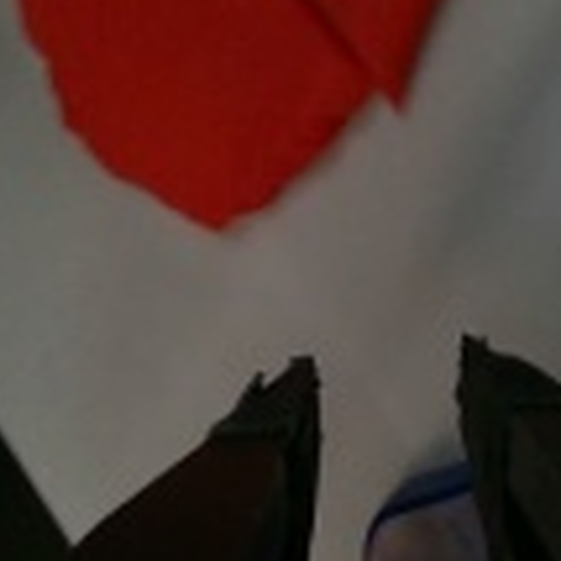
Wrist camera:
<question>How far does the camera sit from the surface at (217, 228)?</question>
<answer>about 20.2 cm</answer>
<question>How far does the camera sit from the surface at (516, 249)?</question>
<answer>about 16.4 cm</answer>
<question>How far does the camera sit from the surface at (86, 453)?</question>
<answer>about 23.8 cm</answer>
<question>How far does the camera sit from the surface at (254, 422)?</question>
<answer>about 11.8 cm</answer>
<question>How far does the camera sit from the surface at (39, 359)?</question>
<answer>about 24.2 cm</answer>
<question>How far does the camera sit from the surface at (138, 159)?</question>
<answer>about 21.0 cm</answer>
